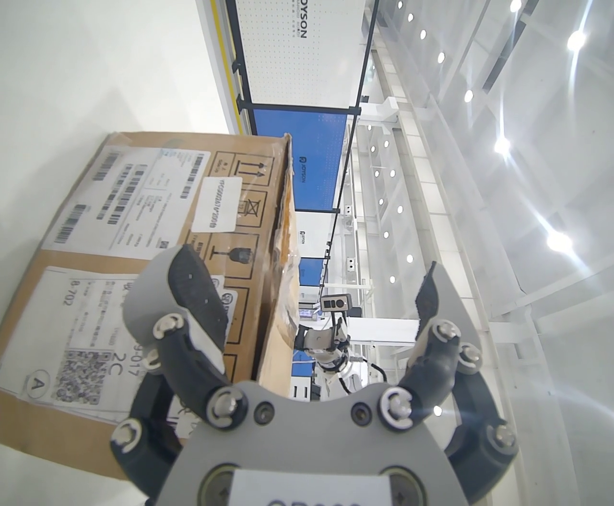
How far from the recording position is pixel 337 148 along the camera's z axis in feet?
8.13

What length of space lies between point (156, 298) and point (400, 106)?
8158 millimetres

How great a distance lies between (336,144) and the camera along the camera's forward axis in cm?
243.2

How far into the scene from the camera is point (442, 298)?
0.297ft

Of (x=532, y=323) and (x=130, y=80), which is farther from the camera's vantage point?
(x=532, y=323)

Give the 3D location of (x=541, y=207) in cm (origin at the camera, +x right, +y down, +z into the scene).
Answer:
(402.1, -80.6, 378.2)

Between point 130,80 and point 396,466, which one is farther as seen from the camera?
point 130,80

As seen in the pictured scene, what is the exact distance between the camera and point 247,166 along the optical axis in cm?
18.0

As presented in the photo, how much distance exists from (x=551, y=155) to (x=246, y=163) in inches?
219.69

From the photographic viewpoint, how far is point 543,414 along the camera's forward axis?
3.56 metres

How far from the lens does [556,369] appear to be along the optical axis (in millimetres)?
3591

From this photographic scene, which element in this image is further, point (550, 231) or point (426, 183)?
point (426, 183)

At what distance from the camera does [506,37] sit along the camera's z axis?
396.8cm

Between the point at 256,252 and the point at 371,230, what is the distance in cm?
706.2

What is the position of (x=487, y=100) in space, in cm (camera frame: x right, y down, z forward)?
(370.5, -326.4, 459.7)

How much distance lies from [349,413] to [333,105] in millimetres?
2496

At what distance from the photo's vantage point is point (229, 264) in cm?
14.0
